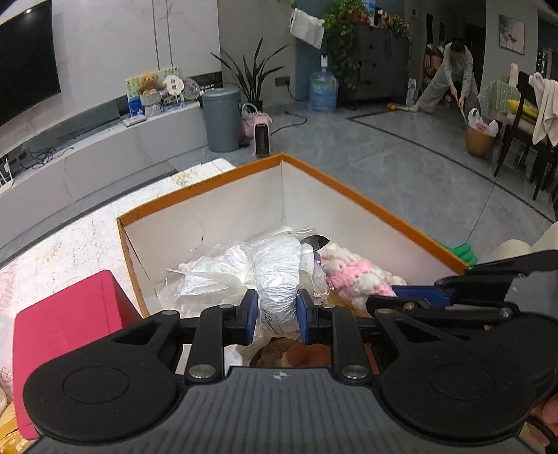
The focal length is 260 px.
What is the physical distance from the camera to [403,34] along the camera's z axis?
2.090 m

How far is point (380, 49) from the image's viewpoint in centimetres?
201.8

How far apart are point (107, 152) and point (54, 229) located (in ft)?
1.776

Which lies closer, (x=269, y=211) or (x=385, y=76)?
(x=269, y=211)

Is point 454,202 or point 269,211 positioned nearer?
point 269,211

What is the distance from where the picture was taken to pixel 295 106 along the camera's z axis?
2222 millimetres

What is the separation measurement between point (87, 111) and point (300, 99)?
1819 mm

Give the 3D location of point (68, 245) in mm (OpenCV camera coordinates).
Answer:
(-372, 21, 348)

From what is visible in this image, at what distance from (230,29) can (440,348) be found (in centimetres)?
210.6

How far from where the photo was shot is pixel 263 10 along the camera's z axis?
148.3 centimetres

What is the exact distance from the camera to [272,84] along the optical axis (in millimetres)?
1958

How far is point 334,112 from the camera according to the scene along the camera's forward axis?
7.233 feet

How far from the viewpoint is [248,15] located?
1.448 metres

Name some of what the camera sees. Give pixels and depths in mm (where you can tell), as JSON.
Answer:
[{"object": "red box", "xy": [66, 325], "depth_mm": 122}, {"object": "person sweeping", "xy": [450, 77]}, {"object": "patterned tabletop", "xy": [52, 251]}, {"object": "orange-rimmed white box", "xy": [349, 190], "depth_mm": 252}, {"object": "plastic-wrapped fabric flower", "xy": [276, 272], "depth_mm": 141}]

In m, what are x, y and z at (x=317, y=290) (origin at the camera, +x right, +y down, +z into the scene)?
(0.021, 0.032, 0.141)

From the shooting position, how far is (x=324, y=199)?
291 mm

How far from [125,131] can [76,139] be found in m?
0.431

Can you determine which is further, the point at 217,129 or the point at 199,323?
the point at 217,129
